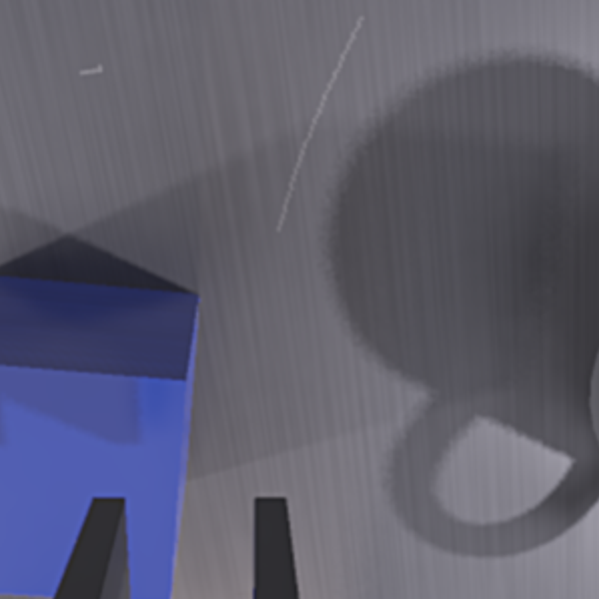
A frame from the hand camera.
Pixel x=251, y=13 or the block @ x=49, y=431: which one is farther away from the camera? Answer: Pixel x=251, y=13
How far away does pixel x=309, y=597 sit from the point where this was shot? [mm] A rough figure will do. Answer: 243 millimeters
From where the camera stands, is pixel x=223, y=365 or pixel x=129, y=451 closer? Answer: Pixel x=129, y=451
Could you work out the distance between the block @ x=49, y=431 and pixel x=475, y=181? [mm] A rough figure will do. Answer: 106 millimeters
